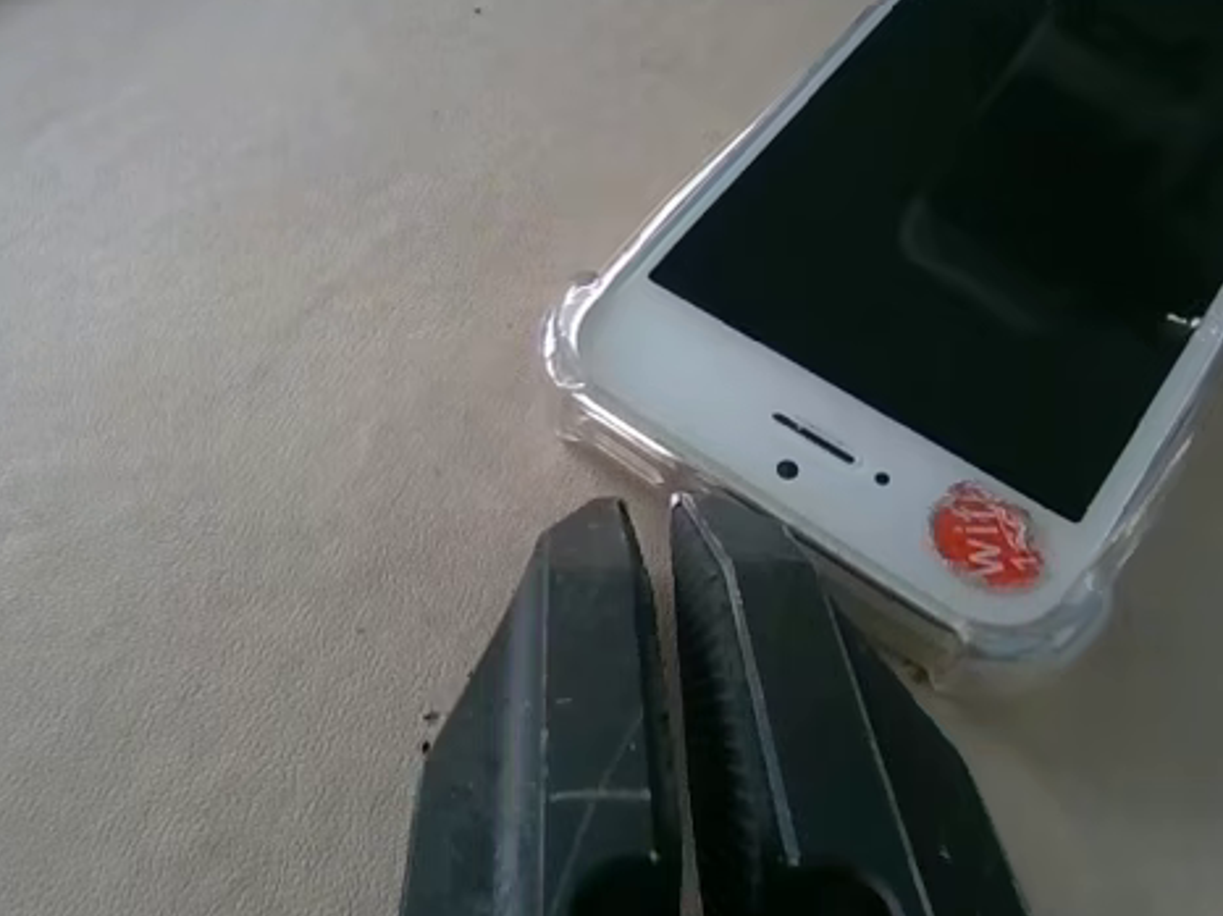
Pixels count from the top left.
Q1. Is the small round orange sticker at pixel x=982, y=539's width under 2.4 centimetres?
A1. Yep

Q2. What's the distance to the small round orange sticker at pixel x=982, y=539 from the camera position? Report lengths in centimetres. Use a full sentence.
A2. The z-distance from the camera to the small round orange sticker at pixel x=982, y=539 is 9.4 centimetres.

